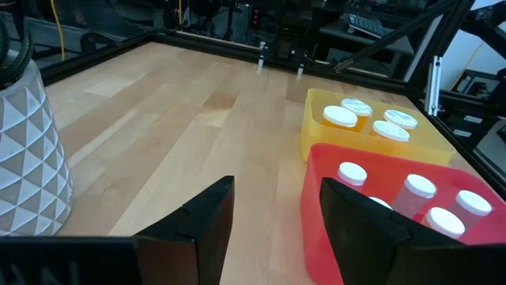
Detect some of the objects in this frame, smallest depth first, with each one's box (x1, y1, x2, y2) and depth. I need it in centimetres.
1. white textured plant pot: [0, 61, 74, 236], 17.7 cm
2. clear bottle with white cap: [448, 190, 493, 232], 23.4 cm
3. clear bottle with white cap: [392, 174, 436, 218], 24.2 cm
4. red plastic bin: [300, 143, 506, 285], 28.7 cm
5. orange jar with white lid: [370, 120, 410, 155], 31.3 cm
6. clear bottle with white cap: [322, 106, 357, 131], 33.5 cm
7. yellow plastic bin: [301, 89, 455, 165], 35.8 cm
8. clear bottle with white cap: [383, 109, 417, 132], 36.2 cm
9. clear bottle with white cap: [341, 98, 372, 131], 36.8 cm
10. black keyboard: [349, 14, 385, 38], 102.6 cm

